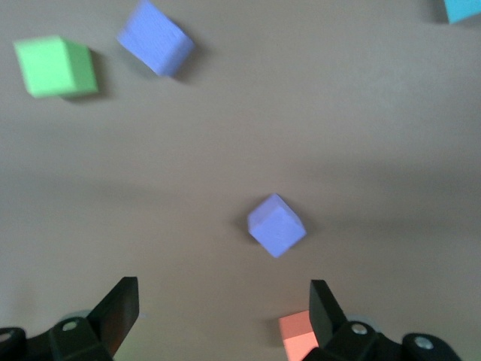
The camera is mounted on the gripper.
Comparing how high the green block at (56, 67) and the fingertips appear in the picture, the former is higher.
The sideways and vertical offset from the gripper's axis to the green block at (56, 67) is 22 cm to the left and 19 cm up.
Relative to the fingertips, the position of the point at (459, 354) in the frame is lower.
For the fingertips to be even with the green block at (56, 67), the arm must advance 21 cm.
